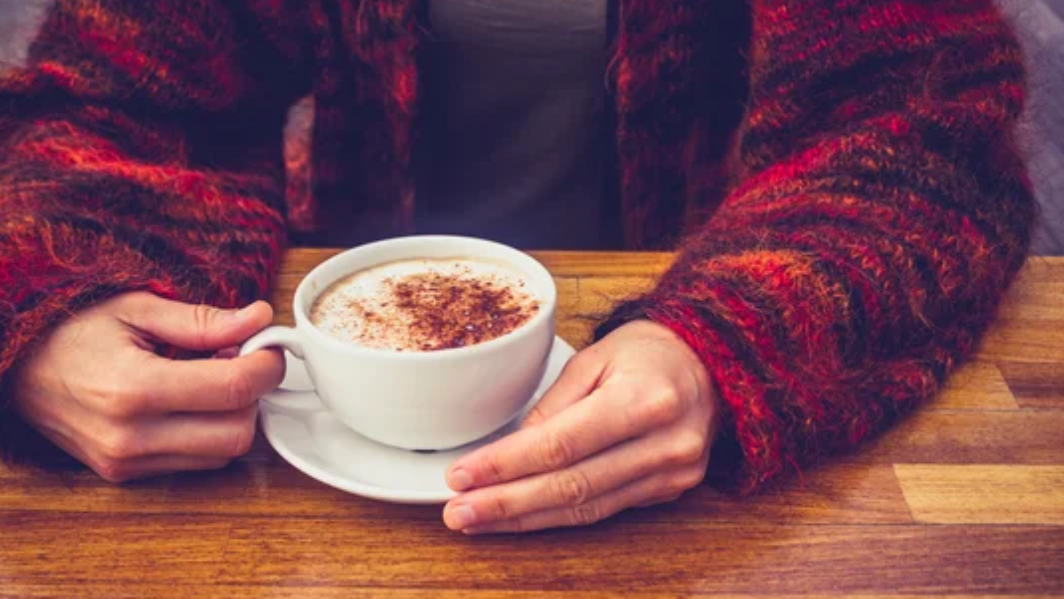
Measure how far the white coffee cup located at (418, 379) and the white saucer located at (366, 454) are from each other. Give it in cm.
6.1
how long is the thing, the white coffee cup
Give it in cm.
13.0
I'm about to grab the white coffee cup. How wide is it in cm?
9.1
Depth reading at the white saucer in cm?
71.2
